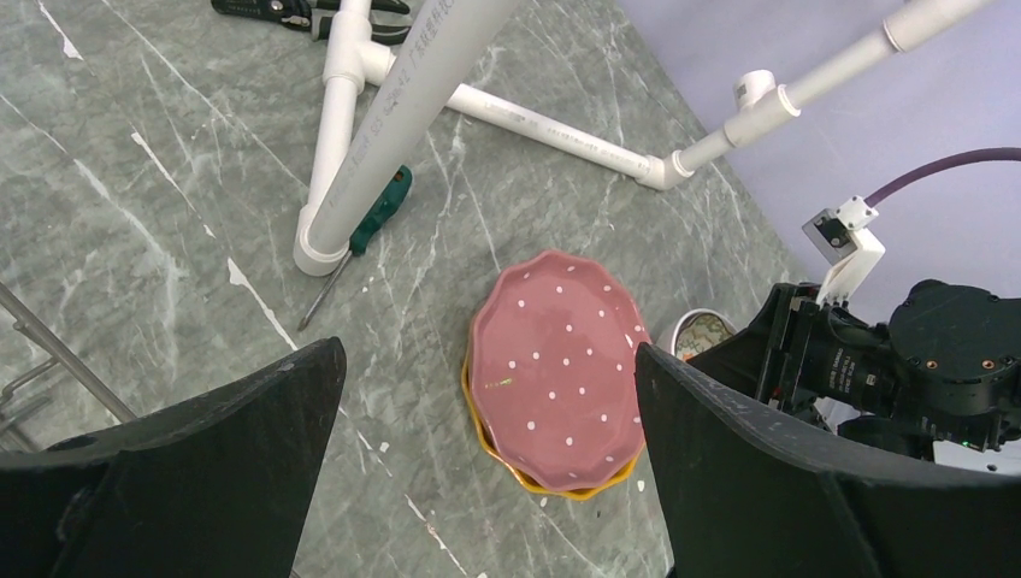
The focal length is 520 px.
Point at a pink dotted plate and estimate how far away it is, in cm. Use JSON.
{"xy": [558, 328], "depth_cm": 44.7}
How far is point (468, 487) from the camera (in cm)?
40.4
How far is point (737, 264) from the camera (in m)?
0.652
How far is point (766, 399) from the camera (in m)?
0.396
